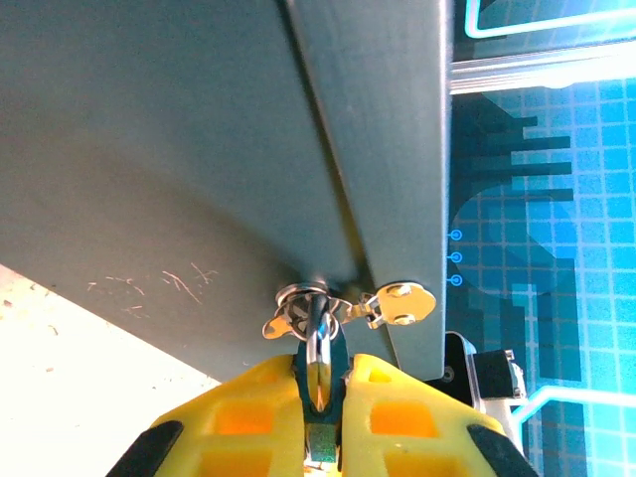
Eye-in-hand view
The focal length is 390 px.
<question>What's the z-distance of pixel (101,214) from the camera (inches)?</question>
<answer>3 inches.</answer>
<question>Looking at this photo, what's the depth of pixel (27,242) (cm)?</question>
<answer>8 centimetres.</answer>
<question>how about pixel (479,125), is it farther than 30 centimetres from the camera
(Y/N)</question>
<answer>Y.</answer>
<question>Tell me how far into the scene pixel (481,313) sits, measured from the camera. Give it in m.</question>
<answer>0.60 metres.</answer>
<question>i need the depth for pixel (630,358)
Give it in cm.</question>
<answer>53 centimetres.</answer>
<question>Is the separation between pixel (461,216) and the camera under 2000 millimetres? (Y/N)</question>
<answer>Y.</answer>
